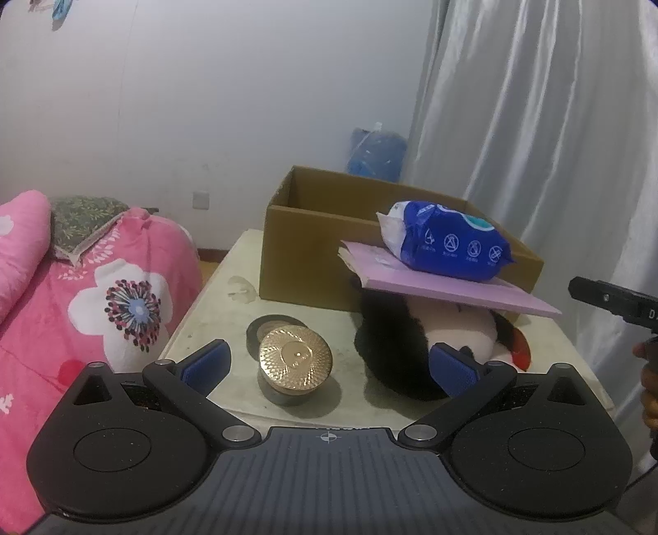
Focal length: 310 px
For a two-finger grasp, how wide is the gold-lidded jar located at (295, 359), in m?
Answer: about 0.052 m
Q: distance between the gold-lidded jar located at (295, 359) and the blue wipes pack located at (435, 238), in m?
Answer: about 0.140 m
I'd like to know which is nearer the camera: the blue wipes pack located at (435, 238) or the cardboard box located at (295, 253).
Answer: the blue wipes pack
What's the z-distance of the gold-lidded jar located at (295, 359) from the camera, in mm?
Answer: about 207 mm
